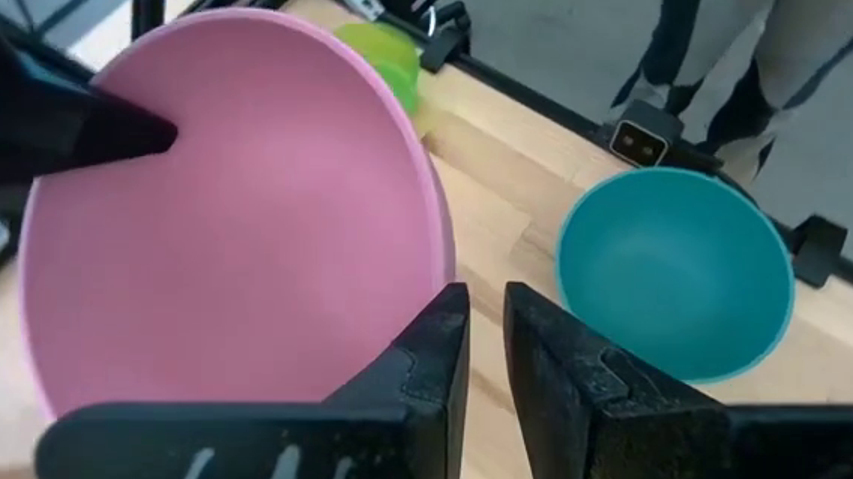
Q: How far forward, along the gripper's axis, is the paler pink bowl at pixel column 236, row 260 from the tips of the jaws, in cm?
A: About 7.9 cm.
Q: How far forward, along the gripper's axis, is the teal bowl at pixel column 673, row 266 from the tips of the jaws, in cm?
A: About 24.6 cm.
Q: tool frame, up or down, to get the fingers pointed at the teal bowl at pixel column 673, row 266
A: Down.
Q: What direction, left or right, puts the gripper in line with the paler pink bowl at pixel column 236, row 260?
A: Left.
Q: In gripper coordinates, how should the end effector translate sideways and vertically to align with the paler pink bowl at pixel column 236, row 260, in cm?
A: Left by 9.3 cm, down by 2.3 cm.
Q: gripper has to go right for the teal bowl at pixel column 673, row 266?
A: Yep.
